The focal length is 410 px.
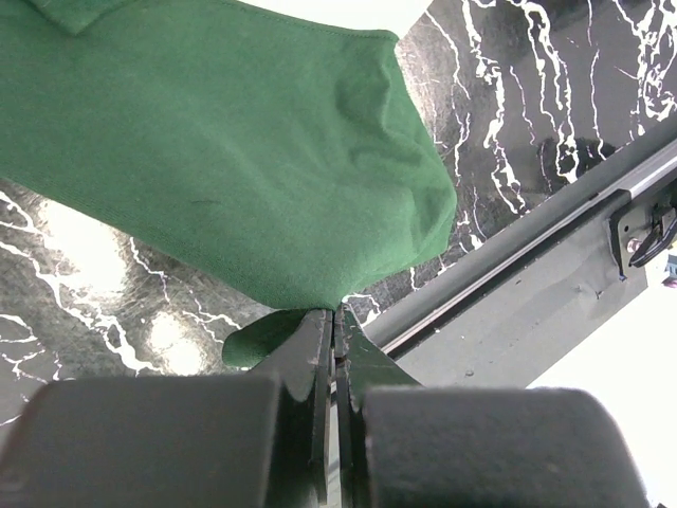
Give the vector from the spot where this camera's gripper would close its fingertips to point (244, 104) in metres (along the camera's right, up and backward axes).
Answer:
(-0.047, 0.098, -0.062)

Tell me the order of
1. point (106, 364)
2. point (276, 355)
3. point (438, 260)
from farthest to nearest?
point (438, 260), point (106, 364), point (276, 355)

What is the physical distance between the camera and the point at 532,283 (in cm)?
35.4

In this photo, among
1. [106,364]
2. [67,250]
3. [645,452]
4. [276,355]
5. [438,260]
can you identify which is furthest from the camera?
[645,452]

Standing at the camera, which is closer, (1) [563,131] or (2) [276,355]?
(2) [276,355]

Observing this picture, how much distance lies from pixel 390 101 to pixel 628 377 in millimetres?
432

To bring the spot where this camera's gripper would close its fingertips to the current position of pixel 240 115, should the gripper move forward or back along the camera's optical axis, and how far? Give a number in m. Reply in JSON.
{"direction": "forward", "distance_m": 0.061}

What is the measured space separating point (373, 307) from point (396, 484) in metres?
0.270

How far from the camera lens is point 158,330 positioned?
9.54 inches

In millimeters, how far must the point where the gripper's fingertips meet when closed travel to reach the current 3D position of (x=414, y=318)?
182

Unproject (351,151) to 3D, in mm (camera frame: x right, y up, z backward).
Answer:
(7, 60, -232)

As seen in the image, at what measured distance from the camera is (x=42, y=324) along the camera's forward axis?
0.714 ft

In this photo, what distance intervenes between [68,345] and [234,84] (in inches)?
6.62

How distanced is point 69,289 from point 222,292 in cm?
8.0

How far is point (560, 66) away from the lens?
30.4 cm

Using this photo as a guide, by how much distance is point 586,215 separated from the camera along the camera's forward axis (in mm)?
364

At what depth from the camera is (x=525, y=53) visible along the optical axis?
28.8cm

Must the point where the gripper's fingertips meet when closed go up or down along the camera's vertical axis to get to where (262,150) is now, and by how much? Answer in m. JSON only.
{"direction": "up", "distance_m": 0.074}

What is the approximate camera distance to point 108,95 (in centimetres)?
18.1

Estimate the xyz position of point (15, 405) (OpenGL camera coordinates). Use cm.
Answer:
(-17.8, -8.1, -22.3)

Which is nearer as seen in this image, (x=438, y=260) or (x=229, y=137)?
(x=229, y=137)

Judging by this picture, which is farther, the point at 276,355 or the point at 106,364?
the point at 106,364

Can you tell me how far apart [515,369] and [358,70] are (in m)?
0.293

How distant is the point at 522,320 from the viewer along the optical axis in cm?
36.0

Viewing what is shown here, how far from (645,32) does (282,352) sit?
1.317 ft

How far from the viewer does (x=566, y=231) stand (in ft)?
1.172

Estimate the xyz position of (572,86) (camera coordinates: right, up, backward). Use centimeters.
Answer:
(17.9, 13.2, -31.3)
